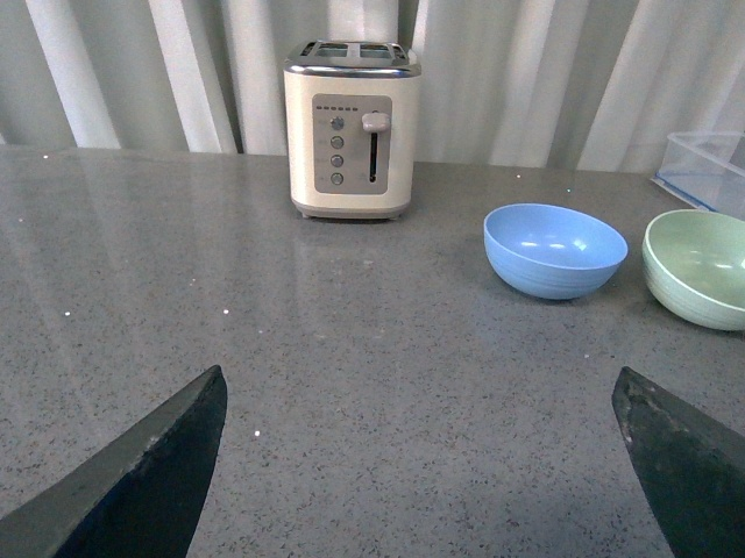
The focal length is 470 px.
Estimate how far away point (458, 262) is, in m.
0.51
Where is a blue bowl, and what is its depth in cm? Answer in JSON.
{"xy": [554, 250], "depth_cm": 50.4}
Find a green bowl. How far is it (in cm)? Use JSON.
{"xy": [701, 267], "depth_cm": 48.6}
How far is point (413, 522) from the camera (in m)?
0.26
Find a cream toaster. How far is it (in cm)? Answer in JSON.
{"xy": [349, 128], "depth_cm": 50.4}
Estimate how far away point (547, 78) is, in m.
0.71
